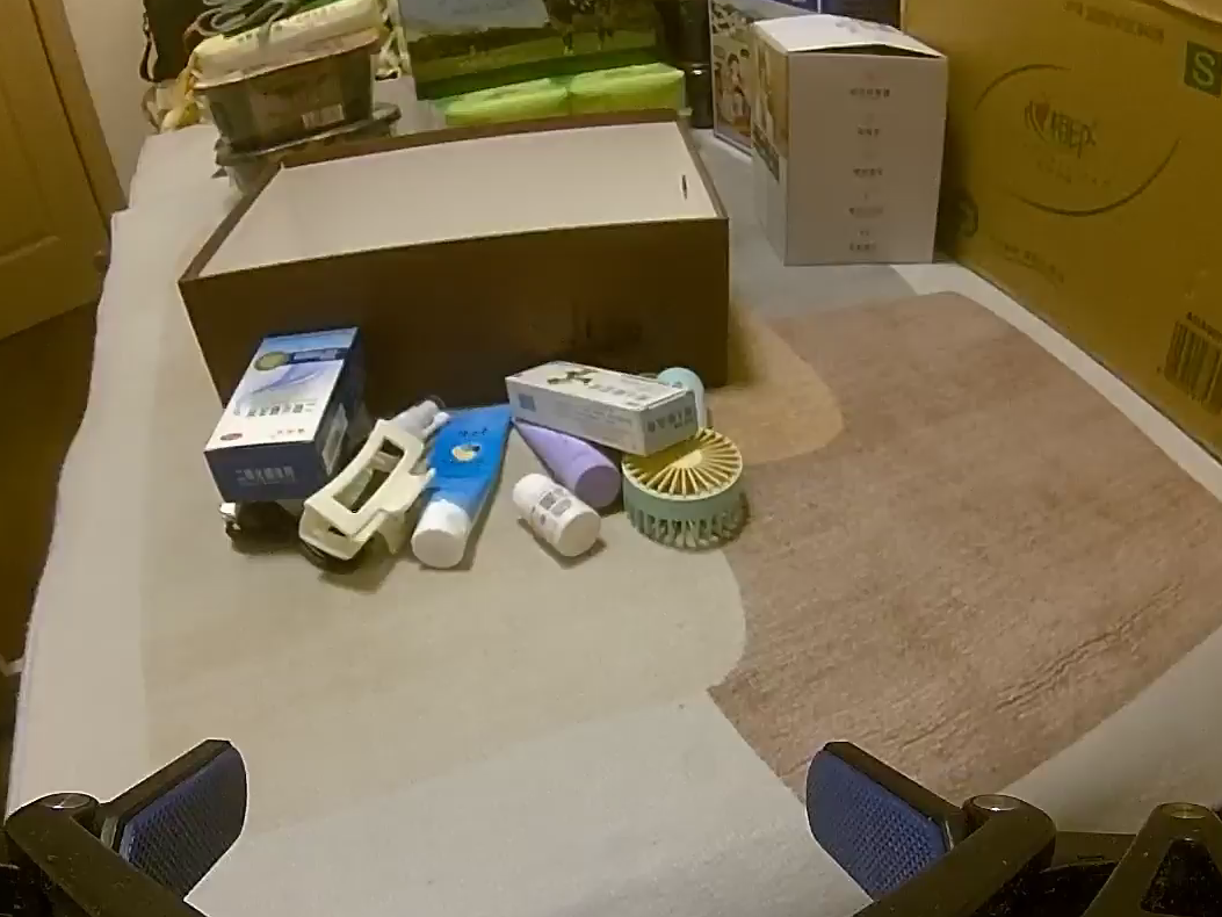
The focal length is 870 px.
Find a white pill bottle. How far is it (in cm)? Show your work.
Position in the image: (558, 514)
Endpoints: (518, 482), (591, 548)
Span in pixels = √((591 - 518)² + (548 - 482)²) = 98 px
True span ≈ 5.3 cm
Distance from the camera = focal length × true span / span in pixels = 870 × 5.3 / 98 = 47.1 cm
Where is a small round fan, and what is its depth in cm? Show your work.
Position in the image: (686, 489)
Endpoints: (628, 516), (743, 474)
Span in pixels = √((743 - 628)² + (516 - 474)²) = 122 px
True span ≈ 6.3 cm
Distance from the camera = focal length × true span / span in pixels = 870 × 6.3 / 122 = 44.9 cm
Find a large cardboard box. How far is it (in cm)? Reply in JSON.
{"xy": [1156, 135], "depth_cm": 39.3}
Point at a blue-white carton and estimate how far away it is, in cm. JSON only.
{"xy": [288, 413], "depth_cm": 45.4}
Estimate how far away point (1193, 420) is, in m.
0.448
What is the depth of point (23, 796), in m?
0.373
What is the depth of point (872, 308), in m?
0.601
